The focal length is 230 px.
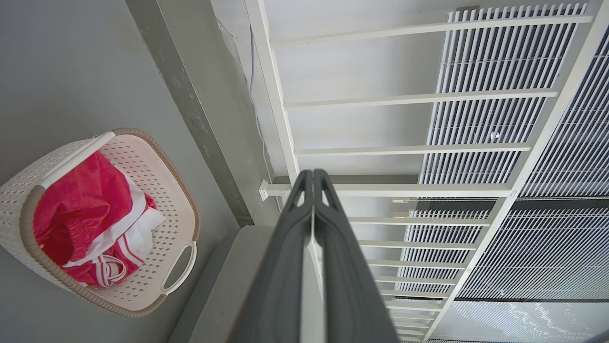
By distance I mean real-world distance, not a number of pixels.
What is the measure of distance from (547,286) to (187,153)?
219.3 centimetres

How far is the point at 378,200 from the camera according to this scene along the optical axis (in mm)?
1188

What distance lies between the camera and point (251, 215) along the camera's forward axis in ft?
3.070

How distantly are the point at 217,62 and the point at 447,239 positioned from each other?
1319 mm

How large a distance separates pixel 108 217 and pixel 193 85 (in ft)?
1.230

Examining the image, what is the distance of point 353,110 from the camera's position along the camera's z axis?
100.5cm

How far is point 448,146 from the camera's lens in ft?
2.600

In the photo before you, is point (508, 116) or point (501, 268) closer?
point (508, 116)

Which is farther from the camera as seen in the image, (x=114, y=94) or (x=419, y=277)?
(x=419, y=277)

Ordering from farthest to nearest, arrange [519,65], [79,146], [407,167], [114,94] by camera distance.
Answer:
[407,167], [519,65], [114,94], [79,146]

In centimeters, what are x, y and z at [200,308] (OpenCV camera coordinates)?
(-26.3, 36.6, 57.4)

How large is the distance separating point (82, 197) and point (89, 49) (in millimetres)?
296

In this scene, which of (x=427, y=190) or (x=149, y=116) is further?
(x=427, y=190)

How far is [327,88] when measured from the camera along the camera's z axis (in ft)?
3.152

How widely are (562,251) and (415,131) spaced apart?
1.133 meters

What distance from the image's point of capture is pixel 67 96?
38.6cm

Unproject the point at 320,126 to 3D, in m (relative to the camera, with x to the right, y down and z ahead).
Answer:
(0.076, -0.176, 1.076)

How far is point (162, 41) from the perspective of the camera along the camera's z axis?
1.767ft

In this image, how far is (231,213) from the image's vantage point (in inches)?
36.23

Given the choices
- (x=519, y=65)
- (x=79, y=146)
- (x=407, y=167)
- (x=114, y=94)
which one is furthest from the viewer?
(x=407, y=167)

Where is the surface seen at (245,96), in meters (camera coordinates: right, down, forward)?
(-0.230, -0.263, 0.909)

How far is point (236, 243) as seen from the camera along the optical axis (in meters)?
0.721

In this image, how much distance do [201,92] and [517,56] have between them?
0.948m
